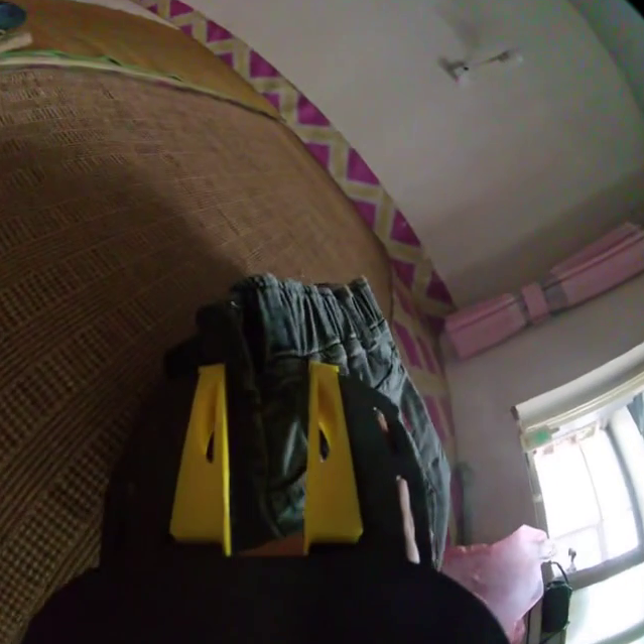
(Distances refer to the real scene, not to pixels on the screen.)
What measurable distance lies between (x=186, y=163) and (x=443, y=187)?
162.3 centimetres

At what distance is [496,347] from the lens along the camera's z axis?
1.594 m

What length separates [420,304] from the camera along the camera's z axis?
6.442 feet

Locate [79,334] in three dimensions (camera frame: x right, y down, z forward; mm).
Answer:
(-205, 3, 187)

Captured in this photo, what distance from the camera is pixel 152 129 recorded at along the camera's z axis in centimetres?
42.2

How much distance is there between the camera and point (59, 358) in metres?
0.163

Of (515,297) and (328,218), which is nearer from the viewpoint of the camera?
(328,218)

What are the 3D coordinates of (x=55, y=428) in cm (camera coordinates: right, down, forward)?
(-18.8, 7.0, 13.6)

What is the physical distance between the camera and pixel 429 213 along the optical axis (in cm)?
170.9

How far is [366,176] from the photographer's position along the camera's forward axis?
5.402 feet

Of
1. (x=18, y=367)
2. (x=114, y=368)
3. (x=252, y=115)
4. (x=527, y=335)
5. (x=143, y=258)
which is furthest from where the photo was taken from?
(x=527, y=335)

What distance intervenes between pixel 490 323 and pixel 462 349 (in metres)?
0.232

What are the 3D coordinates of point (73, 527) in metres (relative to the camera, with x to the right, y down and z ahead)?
(-0.163, 0.133, 0.109)

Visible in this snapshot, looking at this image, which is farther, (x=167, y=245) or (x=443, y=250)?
(x=443, y=250)

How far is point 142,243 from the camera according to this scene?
0.962ft

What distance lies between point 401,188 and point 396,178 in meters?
0.067

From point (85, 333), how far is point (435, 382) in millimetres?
1380

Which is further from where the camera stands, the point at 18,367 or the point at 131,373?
the point at 131,373

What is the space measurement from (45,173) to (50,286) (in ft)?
0.554

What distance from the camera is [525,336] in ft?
4.942

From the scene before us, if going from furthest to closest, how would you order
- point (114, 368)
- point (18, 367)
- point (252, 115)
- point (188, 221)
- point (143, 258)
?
point (252, 115), point (188, 221), point (143, 258), point (114, 368), point (18, 367)

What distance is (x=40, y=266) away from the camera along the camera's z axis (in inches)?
6.99

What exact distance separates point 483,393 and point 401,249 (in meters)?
0.994
